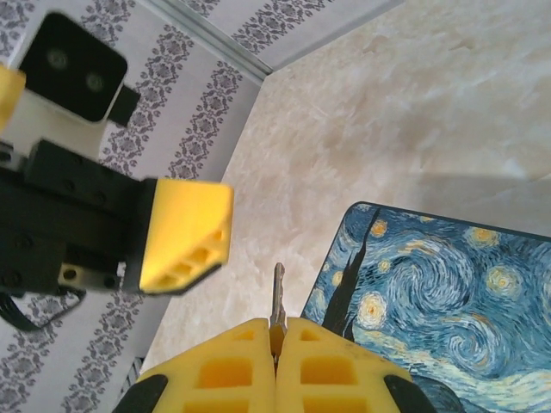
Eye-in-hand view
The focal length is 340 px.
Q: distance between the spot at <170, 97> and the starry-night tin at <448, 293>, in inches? approximately 28.2 in
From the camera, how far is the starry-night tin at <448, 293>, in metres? approximately 0.176 m
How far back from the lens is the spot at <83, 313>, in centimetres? approximately 68.8 cm
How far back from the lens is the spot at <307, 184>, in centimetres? approximately 46.5 cm
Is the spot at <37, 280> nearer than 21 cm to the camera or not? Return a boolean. true
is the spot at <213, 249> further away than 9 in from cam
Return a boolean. false
